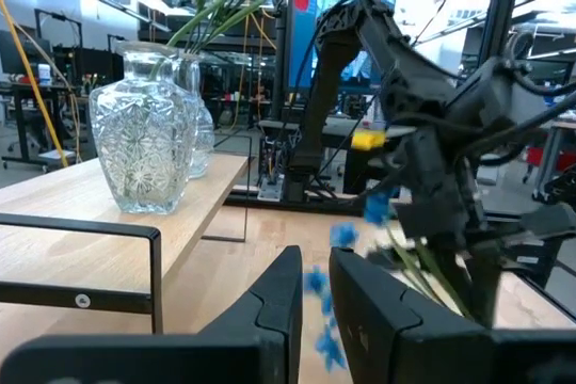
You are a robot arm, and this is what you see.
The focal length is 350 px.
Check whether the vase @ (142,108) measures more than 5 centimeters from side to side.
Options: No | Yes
Yes
